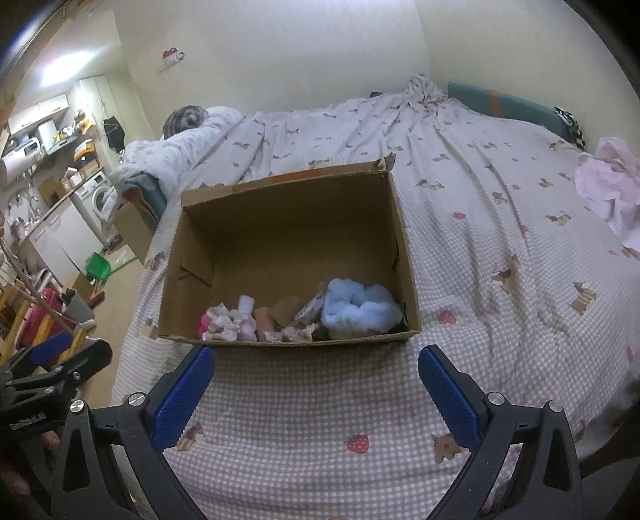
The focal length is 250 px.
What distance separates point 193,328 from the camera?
1.016 ft

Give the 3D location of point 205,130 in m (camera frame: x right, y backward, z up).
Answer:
(-0.491, -0.856, 0.643)

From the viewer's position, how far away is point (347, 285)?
0.289 meters

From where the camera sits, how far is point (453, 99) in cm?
101.1

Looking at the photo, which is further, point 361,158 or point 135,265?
point 135,265

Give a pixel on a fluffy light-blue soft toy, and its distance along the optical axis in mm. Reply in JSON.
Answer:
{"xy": [360, 306], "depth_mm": 258}

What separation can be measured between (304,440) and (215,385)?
0.424ft

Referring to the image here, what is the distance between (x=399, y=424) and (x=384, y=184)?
0.883 feet

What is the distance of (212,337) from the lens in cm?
26.9

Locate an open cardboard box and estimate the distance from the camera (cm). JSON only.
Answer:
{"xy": [280, 224], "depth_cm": 35.9}

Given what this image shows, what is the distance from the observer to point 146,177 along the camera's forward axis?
51.1 cm

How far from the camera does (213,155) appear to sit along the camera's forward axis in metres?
0.756

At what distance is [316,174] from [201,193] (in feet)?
0.706

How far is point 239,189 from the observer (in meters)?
0.465

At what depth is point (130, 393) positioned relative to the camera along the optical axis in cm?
27.0

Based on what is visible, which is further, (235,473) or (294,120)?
(294,120)

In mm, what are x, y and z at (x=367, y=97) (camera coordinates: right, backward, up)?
(347, -1382, 1276)

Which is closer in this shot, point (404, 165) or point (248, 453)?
point (248, 453)

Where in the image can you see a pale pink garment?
(612, 184)

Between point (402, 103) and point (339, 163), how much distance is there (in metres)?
0.984
